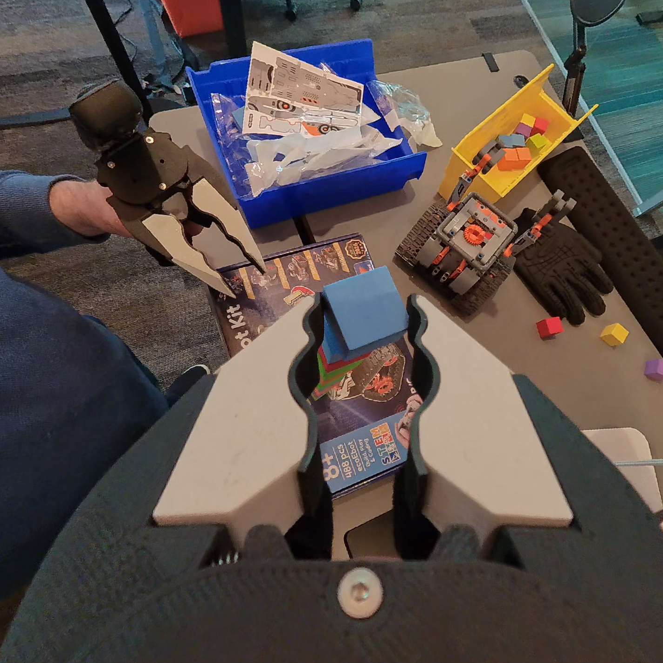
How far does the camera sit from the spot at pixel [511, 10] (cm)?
227.5

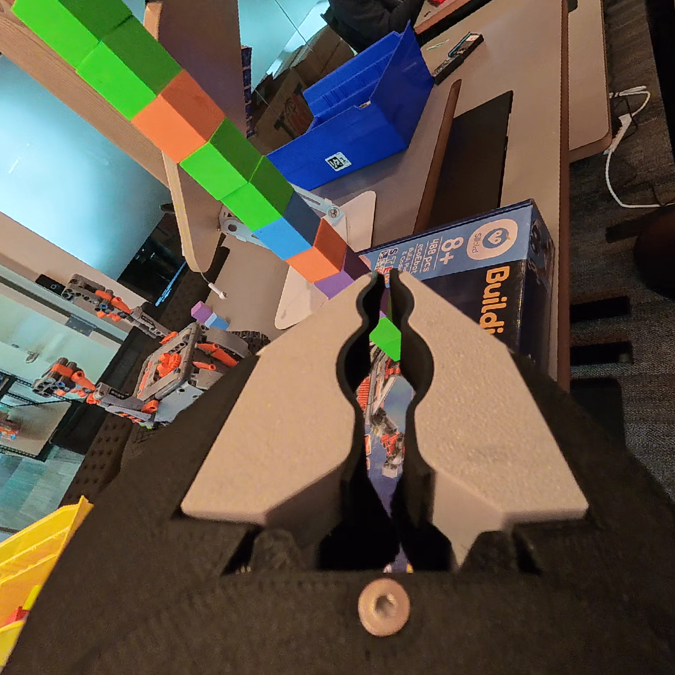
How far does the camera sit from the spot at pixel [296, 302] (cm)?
60.8

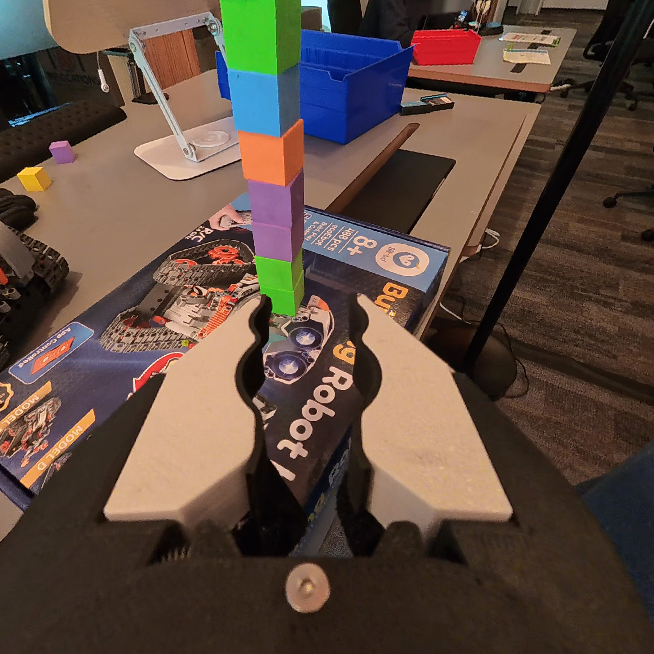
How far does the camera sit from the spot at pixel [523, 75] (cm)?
172.7

